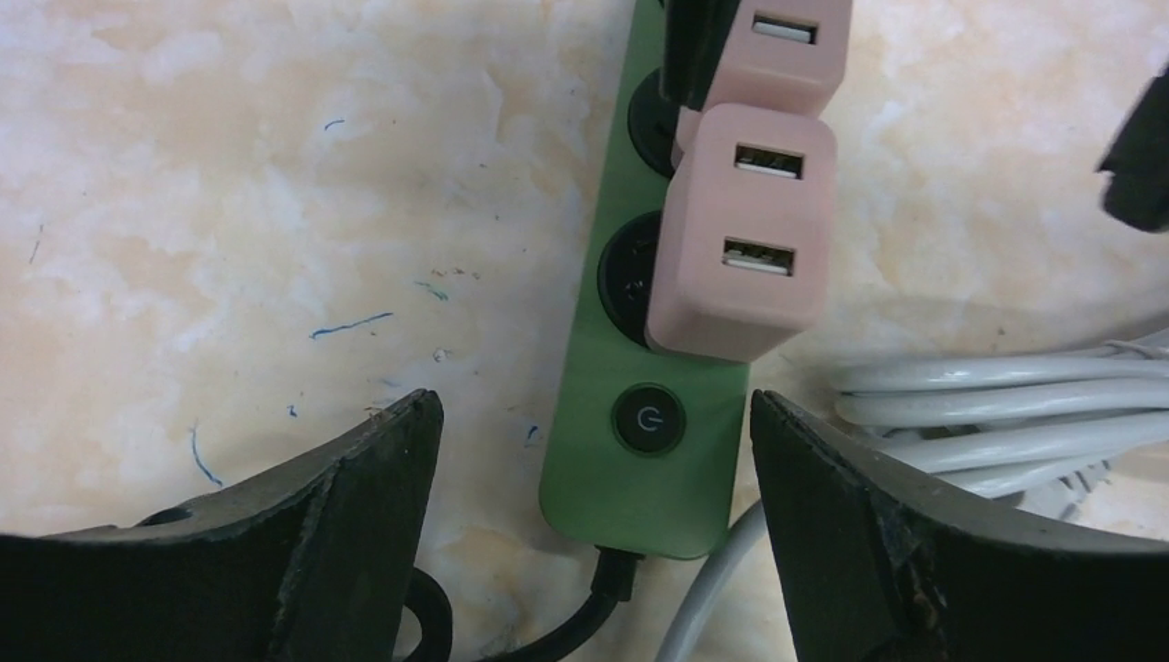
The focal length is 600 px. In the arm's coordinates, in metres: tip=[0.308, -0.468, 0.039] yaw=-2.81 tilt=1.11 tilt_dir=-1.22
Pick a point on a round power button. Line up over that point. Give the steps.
Round power button: at (647, 410)
Going straight down, the gripper lands at: (594, 408)
Error right in the image ≈ 0.012 m
Error up in the image ≈ -0.001 m
Image right, in the arm's axes = (cos(yaw), sin(yaw)) = (cos(-2.81), sin(-2.81)) = (-0.946, -0.326)
Image up, in the arm's axes = (-sin(yaw), cos(yaw)) = (0.326, -0.946)
Move = error right × image right + error up × image up = 0.012 × (-0.946, -0.326) + (-0.001) × (0.326, -0.946) = (-0.012, -0.003) m
Target = tip + move = (0.308, -0.468) + (-0.012, -0.003) = (0.296, -0.471) m
Length of the move = √((-0.012)² + (-0.003)²) = 0.012 m
Lined up to begin with (within 0.02 m)? 0.012 < 0.02, so yes
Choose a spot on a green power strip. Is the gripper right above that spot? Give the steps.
Green power strip: at (630, 499)
Going straight down, the gripper lands at: (594, 408)
Error right in the image ≈ 0.008 m
Error up in the image ≈ -0.022 m
Image right, in the arm's axes = (cos(yaw), sin(yaw)) = (cos(-2.81), sin(-2.81)) = (-0.946, -0.326)
Image up, in the arm's axes = (-sin(yaw), cos(yaw)) = (0.326, -0.946)
Move = error right × image right + error up × image up = 0.008 × (-0.946, -0.326) + (-0.022) × (0.326, -0.946) = (-0.015, 0.018) m
Target = tip + move = (0.308, -0.468) + (-0.015, 0.018) = (0.293, -0.450) m
Length of the move = √((-0.015)² + 0.018²) = 0.023 m
Lined up (within 0.02 m)? 0.023 ≥ 0.02, so no
